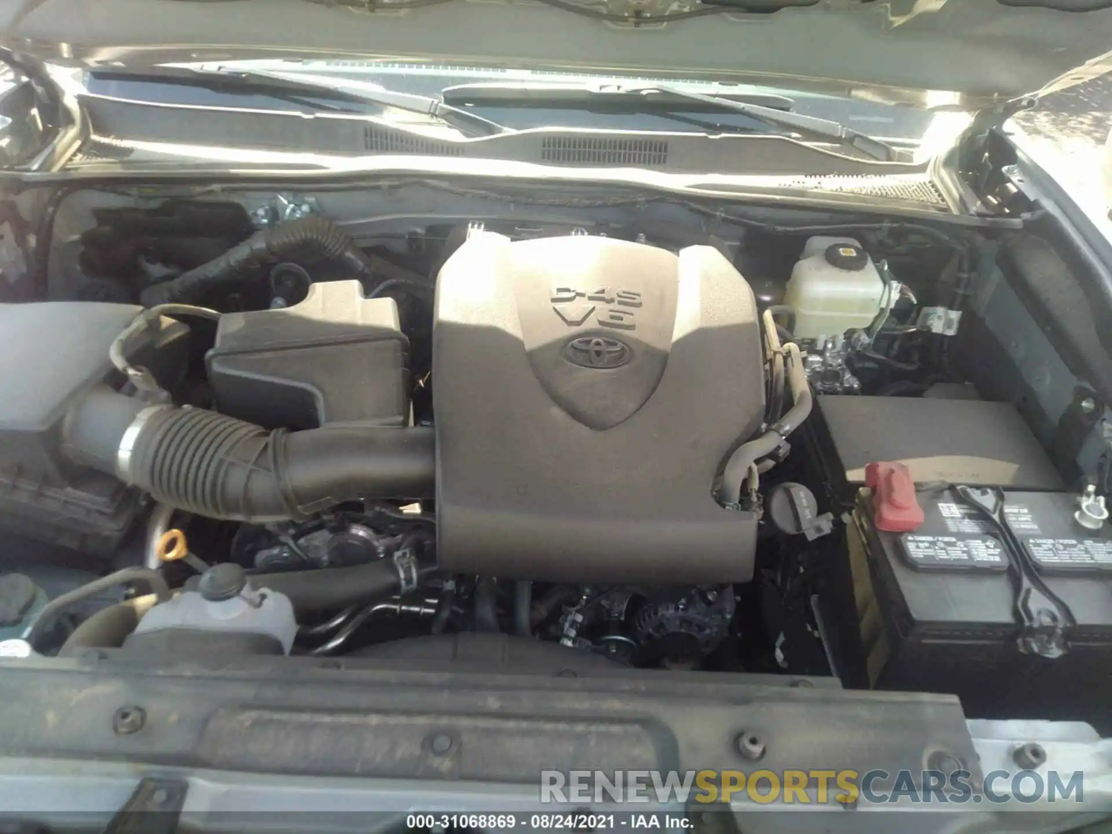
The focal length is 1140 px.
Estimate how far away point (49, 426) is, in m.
1.192
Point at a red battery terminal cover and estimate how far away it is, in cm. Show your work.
Position in the image: (893, 497)
Edge pixels: (880, 460), (905, 531)
Apparent span = sqrt((905 - 880)**2 + (531 - 460)**2) = 75 px
Actual span ~ 8.2 cm
Distance = focal length * actual span / apparent span = 1140 * 8.2 / 75 = 124.6 cm
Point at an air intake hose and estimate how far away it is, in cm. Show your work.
Position in the image: (251, 461)
Edge pixels: (65, 445), (431, 475)
Apparent span = sqrt((431 - 65)**2 + (475 - 445)**2) = 367 px
Actual span ~ 38.2 cm
Distance = focal length * actual span / apparent span = 1140 * 38.2 / 367 = 118.7 cm
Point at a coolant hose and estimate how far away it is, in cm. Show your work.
Position in the image: (288, 584)
Edge pixels: (61, 647), (431, 567)
Apparent span = sqrt((431 - 61)**2 + (647 - 567)**2) = 379 px
Actual span ~ 41.4 cm
Distance = focal length * actual span / apparent span = 1140 * 41.4 / 379 = 124.5 cm
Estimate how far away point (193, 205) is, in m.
1.557
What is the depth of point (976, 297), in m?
1.624
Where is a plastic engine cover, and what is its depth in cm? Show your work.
Position in the image: (593, 409)
Edge pixels: (566, 239), (616, 580)
Apparent span = sqrt((616 - 566)**2 + (580 - 239)**2) = 345 px
Actual span ~ 36.8 cm
Distance = focal length * actual span / apparent span = 1140 * 36.8 / 345 = 121.6 cm
